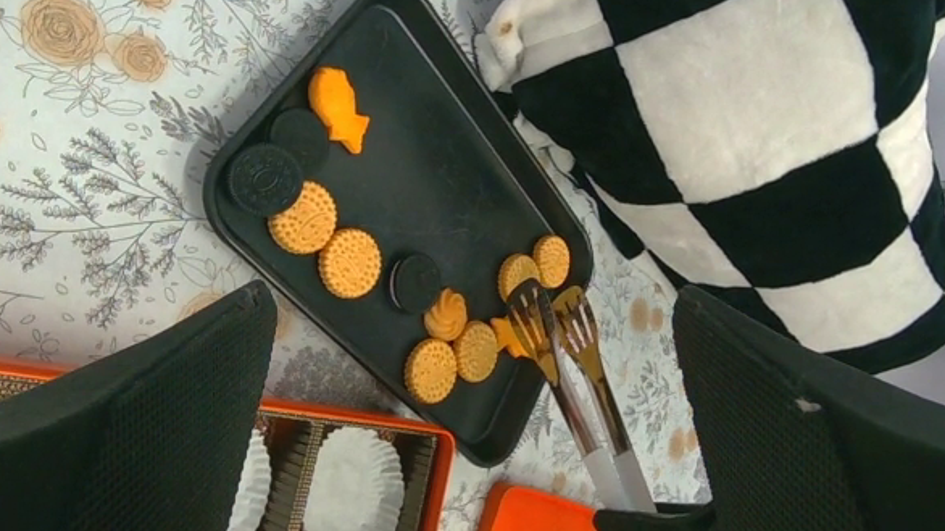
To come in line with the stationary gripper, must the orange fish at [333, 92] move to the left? No.
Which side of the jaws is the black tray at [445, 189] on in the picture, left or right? Left.
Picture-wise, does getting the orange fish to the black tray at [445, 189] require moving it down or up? Down.
